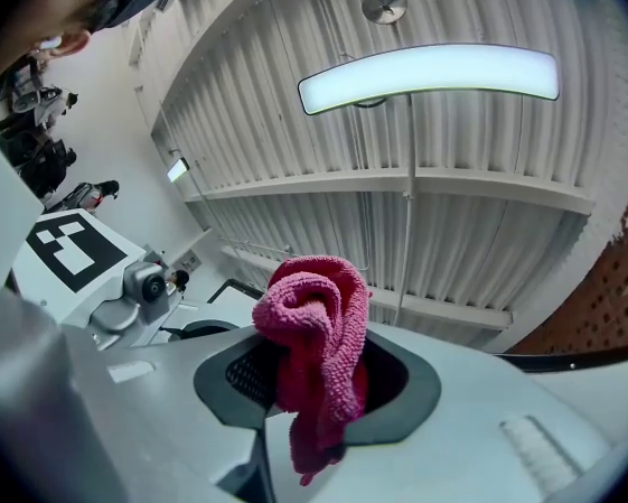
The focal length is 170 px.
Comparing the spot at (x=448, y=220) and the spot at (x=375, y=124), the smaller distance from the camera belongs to the spot at (x=375, y=124).
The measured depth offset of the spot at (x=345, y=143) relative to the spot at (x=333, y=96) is 49.9 cm.
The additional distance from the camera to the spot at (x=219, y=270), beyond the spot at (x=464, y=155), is 306.7 cm.
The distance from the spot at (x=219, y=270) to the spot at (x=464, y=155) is 451.1 cm.
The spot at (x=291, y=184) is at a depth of 139.4 cm.
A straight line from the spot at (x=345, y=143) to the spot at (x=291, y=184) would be 56.0 cm long.
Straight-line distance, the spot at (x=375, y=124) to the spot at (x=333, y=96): 45.5 cm.
